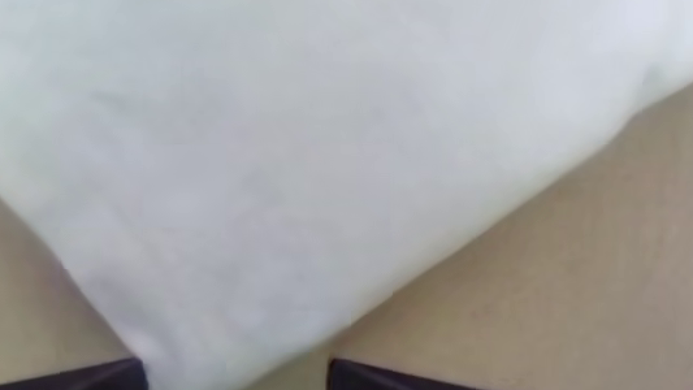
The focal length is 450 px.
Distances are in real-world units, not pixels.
distance from point (185, 385) to point (284, 129) is roughly 69mm
Measured in 3D, the distance from point (243, 252) to point (264, 376) is 43mm.
Looking at point (326, 349) and point (284, 129), the one further back is point (326, 349).
From where the picture was taken, the t-shirt at (268, 155) is about 94mm away.
As for point (264, 376) and point (212, 180), the farther away is point (264, 376).
The camera sees point (185, 385) at a depth of 102mm.
The image puts point (185, 124) at a depth of 90mm.
